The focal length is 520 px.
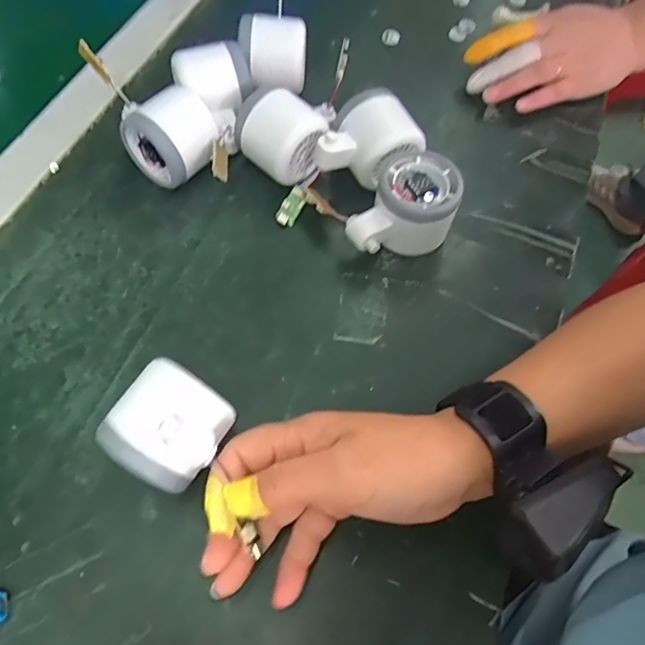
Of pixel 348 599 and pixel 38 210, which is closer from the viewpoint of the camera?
pixel 348 599

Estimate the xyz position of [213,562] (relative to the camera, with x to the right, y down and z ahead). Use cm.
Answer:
(-5.4, 11.9, 25.8)

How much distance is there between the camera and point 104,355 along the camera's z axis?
349mm

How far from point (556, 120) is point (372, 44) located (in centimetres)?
19.4

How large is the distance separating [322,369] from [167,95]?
0.780 ft

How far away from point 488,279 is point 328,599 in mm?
240

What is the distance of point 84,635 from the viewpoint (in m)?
0.277

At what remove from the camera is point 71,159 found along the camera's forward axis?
423 millimetres

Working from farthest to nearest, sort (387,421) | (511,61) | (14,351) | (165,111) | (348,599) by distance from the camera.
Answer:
(511,61) → (165,111) → (14,351) → (348,599) → (387,421)

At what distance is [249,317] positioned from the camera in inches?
14.50

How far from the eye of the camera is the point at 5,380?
0.336m

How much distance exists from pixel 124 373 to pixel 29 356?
63 mm

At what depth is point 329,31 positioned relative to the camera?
52.7 centimetres

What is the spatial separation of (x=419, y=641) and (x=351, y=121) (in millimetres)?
347

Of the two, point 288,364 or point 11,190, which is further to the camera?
point 11,190

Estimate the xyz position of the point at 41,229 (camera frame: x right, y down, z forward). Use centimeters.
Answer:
(-21.0, -7.0, 39.0)

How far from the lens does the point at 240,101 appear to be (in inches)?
16.24

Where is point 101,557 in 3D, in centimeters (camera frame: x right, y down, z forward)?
(-12.4, 13.3, 29.4)

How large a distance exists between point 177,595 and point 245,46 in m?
0.397

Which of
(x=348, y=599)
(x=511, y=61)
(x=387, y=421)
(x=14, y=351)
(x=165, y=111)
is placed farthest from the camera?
(x=511, y=61)

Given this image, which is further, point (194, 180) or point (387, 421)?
point (194, 180)

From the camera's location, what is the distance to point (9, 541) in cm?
29.5

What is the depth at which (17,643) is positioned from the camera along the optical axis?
0.895 ft
